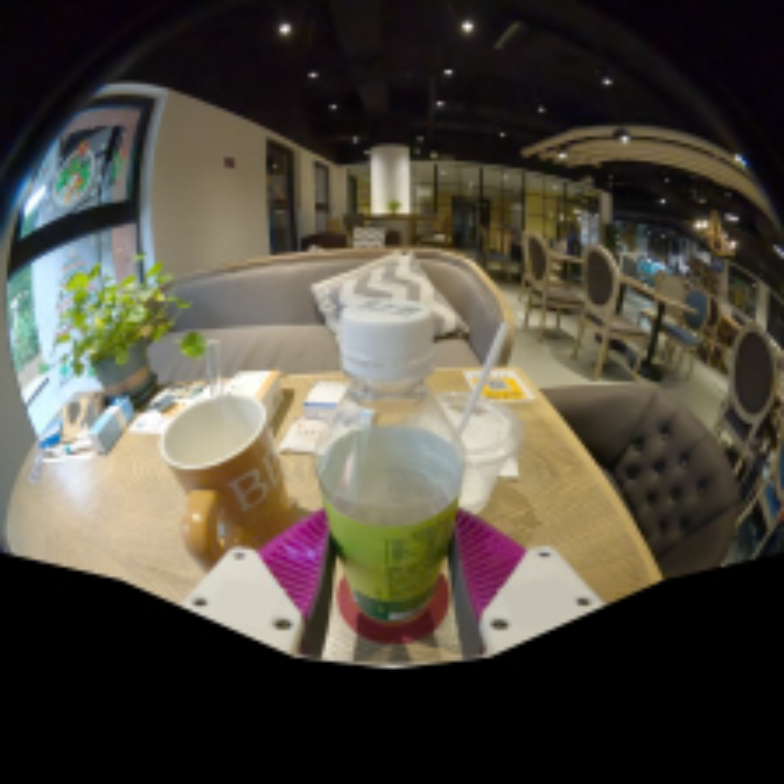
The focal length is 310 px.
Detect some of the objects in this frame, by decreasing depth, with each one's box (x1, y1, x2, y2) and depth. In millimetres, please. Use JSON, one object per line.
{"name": "patterned throw pillow", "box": [354, 228, 385, 248], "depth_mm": 3506}
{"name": "upholstered dining chair", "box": [525, 234, 584, 340], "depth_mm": 2443}
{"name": "upholstered dining chair", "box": [570, 245, 651, 378], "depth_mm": 1772}
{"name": "gray sofa", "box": [150, 248, 514, 382], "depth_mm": 1348}
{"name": "patterned throw pillow", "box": [312, 252, 469, 336], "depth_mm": 1154}
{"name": "yellow card", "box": [466, 371, 536, 402], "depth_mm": 486}
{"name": "orange mug", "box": [161, 396, 294, 567], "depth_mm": 229}
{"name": "clear plastic cup", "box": [438, 392, 522, 514], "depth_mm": 216}
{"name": "red round coaster", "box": [340, 578, 448, 644], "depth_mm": 175}

